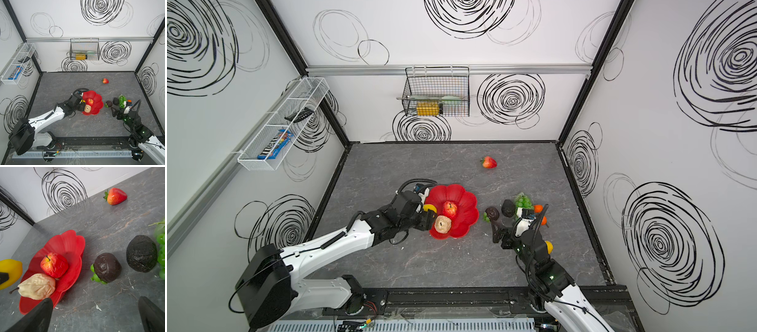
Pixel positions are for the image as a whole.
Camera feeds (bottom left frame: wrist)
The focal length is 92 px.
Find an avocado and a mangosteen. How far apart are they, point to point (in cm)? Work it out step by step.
Avocado: at (141, 253), depth: about 16.5 cm
Mangosteen: at (106, 267), depth: about 18.2 cm
Difference across the image: about 6.6 cm
Depth difference = 18.2 - 16.5 = 1.7 cm
Distance = sqrt(difference across the image^2 + depth difference^2) = sqrt(6.6^2 + 1.7^2) = 6.8 cm
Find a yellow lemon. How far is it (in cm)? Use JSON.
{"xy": [10, 267], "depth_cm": 23.1}
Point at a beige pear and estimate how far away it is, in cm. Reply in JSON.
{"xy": [37, 288], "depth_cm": 23.8}
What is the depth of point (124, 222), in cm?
30.1
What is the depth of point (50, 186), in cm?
59.3
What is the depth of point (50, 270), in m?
0.253
